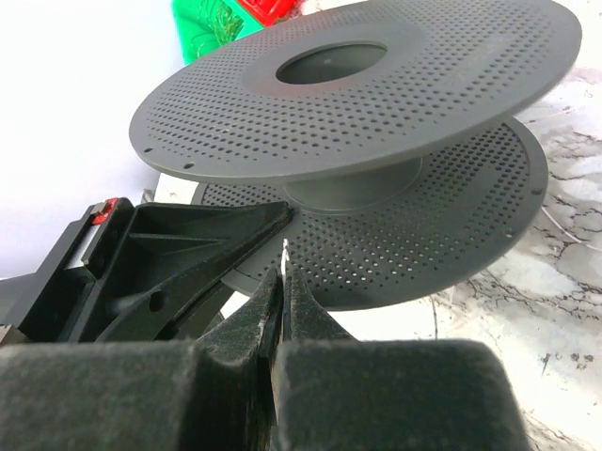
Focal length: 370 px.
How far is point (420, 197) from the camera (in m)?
0.177
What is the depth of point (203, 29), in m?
0.564
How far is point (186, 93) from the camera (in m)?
0.181
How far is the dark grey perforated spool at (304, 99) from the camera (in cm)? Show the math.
Actual span: about 17.2 cm
Opposite edges: (131, 139), (579, 37)
Span in the image = sqrt((579 - 131)^2 + (139 - 37)^2) = 459 px
Depth = focal length * actual span / span in the image = 370 * 17.2 / 459 = 13.9 cm
